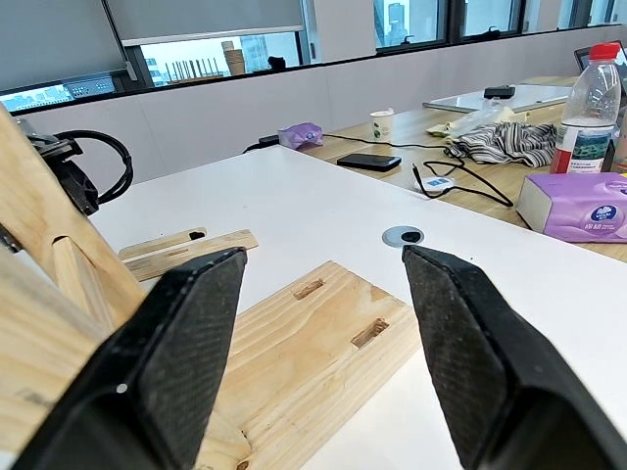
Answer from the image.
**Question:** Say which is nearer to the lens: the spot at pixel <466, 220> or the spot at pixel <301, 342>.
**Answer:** spot at pixel <301, 342>

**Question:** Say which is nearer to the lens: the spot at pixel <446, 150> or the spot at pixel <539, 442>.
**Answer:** spot at pixel <539, 442>

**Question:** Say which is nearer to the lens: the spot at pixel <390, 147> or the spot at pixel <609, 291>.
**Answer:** spot at pixel <609, 291>

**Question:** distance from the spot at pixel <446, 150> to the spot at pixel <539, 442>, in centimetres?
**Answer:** 82.1

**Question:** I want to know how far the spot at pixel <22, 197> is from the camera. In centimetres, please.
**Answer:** 18.4

